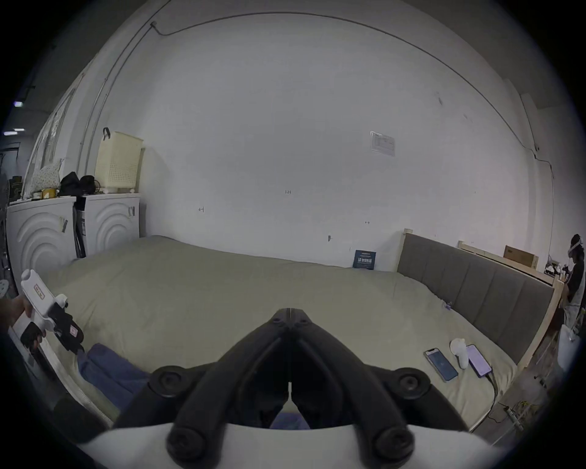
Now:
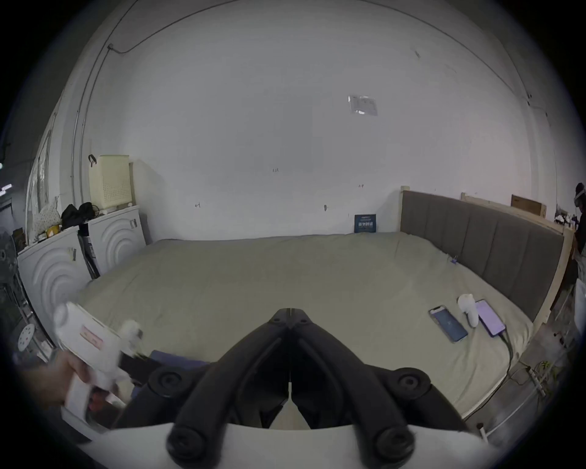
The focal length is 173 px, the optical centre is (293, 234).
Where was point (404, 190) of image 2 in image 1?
[407, 233]
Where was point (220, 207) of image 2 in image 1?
[224, 216]
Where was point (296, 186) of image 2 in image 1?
[305, 211]
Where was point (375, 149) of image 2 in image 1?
[386, 189]
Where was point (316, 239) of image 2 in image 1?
[316, 268]
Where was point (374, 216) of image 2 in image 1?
[373, 254]
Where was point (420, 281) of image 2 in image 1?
[416, 322]
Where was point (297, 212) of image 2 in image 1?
[300, 237]
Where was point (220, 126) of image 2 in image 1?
[241, 135]
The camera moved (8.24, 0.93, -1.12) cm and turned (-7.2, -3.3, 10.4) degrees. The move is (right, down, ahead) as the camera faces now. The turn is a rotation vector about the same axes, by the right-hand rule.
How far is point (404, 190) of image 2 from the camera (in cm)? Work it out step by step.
Match in image 1: (407, 233)
Lens distortion: too large to triangulate
Estimated depth ≈ 107.4 cm
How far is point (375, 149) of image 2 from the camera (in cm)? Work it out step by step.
Match in image 1: (386, 189)
Lens distortion: too large to triangulate
Estimated depth ≈ 108.7 cm
